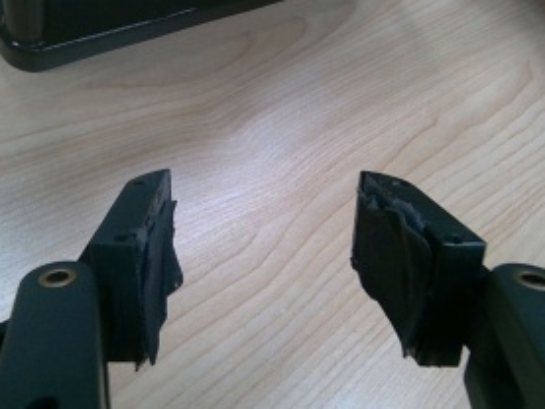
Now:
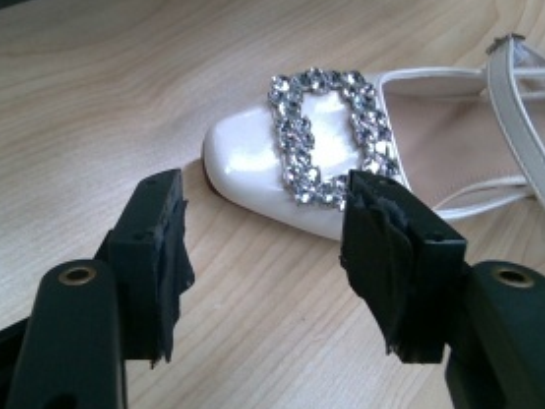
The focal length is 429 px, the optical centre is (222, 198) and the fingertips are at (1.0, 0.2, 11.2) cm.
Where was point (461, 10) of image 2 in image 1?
[498, 69]
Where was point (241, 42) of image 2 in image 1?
[307, 87]
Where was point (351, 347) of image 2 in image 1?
[395, 359]
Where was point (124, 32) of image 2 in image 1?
[213, 73]
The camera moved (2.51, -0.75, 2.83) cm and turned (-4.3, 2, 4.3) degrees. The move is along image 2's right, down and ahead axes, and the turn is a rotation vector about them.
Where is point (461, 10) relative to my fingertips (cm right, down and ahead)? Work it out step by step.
Same point in image 1: (498, 69)
Lens distortion: small, but the shift is too small to rely on once the turn is undone
Estimated depth ≈ 28.4 cm
Right of the camera ≈ 16.0 cm
Down from the camera ≈ -12.6 cm
Offset = (right, down, depth) − fingertips = (16.0, -12.6, 28.4) − (1.0, 0.2, 11.2) = (15.0, -12.8, 17.2) cm
Between the fingers? no
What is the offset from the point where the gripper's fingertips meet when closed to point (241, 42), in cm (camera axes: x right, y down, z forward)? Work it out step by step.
Same point in image 1: (307, 87)
Lens distortion: small
Without the rotation = (307, 87) rotated by (4.3, -2, -4.3) degrees = (283, 47)
Disparity in x = 283 − 241 = 42 px
Pixels from centre = 283 − 222 = 61 px
Depth = (focal length × move right − pixels from centre × move ahead) / disparity = (429 × 2.51 − 61 × 2.83) / 42 = (1076.79 − 172.63) / 42 = 904.16 / 42 = 21.5 cm
Right of the camera = (x − centre x) × depth / focal length = (241 − 222) × 21.5 / 429 = 1.0 cm
Down from the camera = (y − centre y) × depth / focal length = (42 − 198) × 21.5 / 429 = -7.8 cm
Offset = (right, down, depth) − fingertips = (1.0, -7.8, 21.5) − (1.0, 0.2, 11.2) = (0.0, -8.0, 10.3) cm
Between the fingers? no
